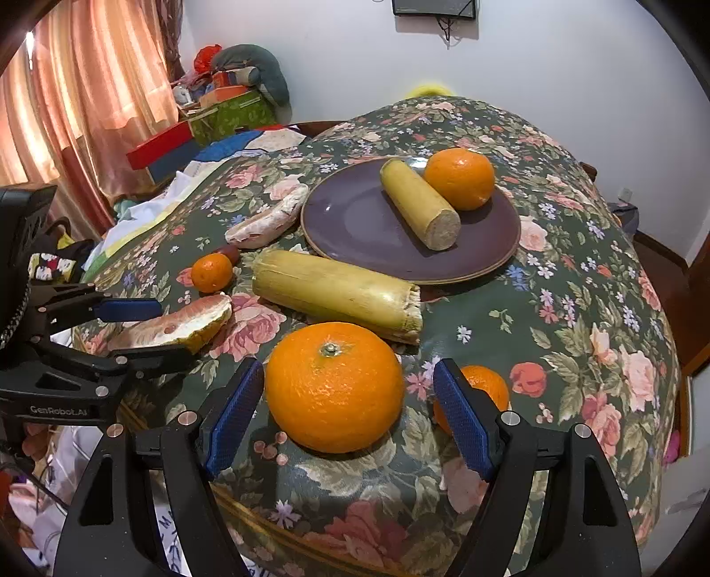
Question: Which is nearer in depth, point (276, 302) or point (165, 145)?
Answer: point (276, 302)

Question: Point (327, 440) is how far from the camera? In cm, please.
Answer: roughly 9.8 cm

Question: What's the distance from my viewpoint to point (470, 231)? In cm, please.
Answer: roughly 21.5 cm

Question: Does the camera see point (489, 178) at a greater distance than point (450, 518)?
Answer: yep

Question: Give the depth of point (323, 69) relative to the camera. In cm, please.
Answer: roughly 117.8 cm

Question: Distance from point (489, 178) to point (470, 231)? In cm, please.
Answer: roughly 5.2 cm

